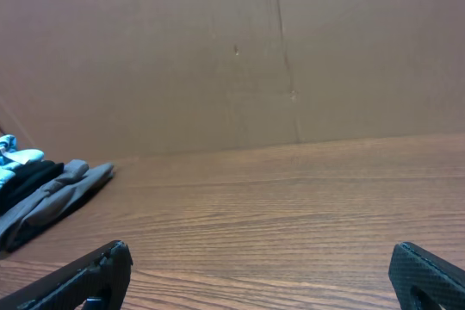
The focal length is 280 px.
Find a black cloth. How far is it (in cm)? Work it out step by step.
Position in the image: (37, 172)
Edges: (14, 174), (28, 194)
Size in the image = √((28 − 14)² + (194 − 174)²) = 24 px
Physical size ≈ 4.1 cm
Depth = focal length × physical size ÷ size in the image = 280 × 4.1 ÷ 24 = 47.8 cm
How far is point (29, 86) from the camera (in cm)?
74.5
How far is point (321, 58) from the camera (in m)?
0.55
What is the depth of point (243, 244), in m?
0.38
